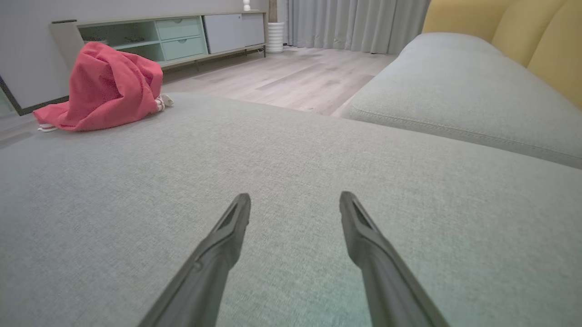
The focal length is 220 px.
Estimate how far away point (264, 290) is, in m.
0.14
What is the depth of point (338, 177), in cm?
22.2
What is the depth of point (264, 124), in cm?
33.4
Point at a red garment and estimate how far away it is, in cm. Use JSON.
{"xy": [116, 78], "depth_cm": 32.3}
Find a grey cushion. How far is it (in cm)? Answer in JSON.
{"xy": [118, 193], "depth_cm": 21.9}
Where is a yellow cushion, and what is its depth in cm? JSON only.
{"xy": [528, 15], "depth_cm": 116.7}
